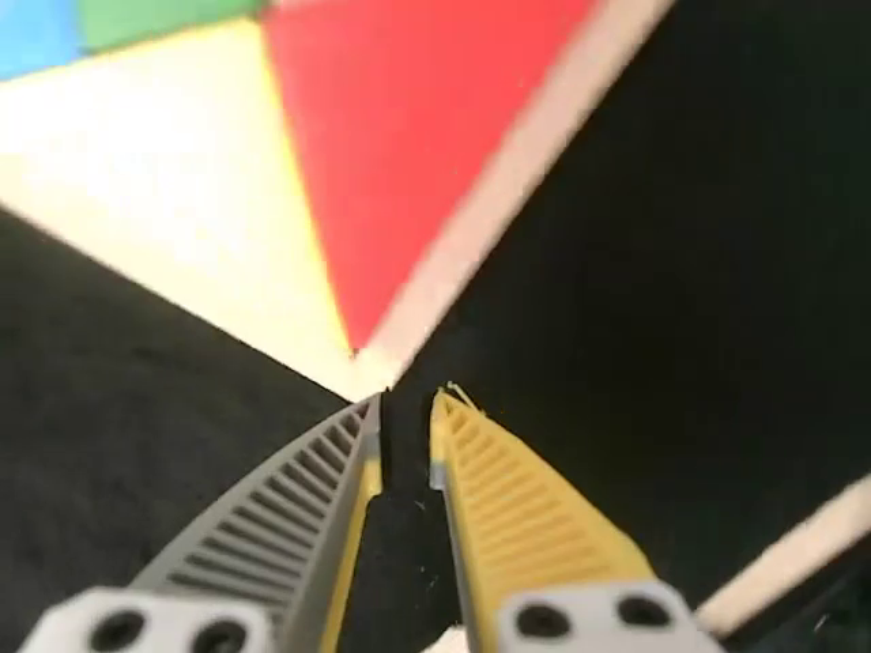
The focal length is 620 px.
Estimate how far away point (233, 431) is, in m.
0.150
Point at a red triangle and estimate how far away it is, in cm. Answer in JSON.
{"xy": [410, 136], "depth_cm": 12.3}
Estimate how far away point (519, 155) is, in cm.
12.5
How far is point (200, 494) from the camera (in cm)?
15.6
